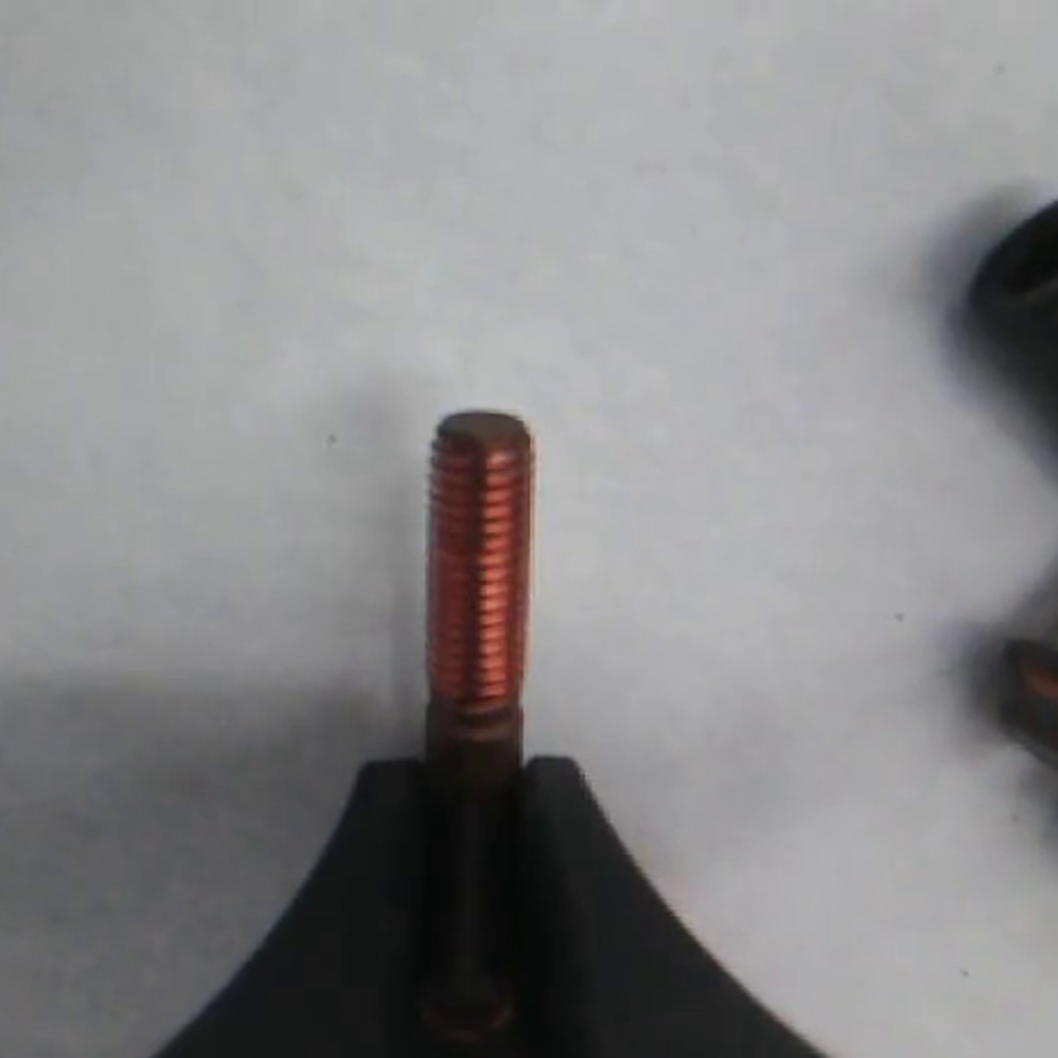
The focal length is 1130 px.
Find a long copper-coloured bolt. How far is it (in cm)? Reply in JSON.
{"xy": [483, 462], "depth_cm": 9.5}
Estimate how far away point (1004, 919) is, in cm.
14.1
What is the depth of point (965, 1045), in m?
0.145
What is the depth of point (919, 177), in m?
0.119
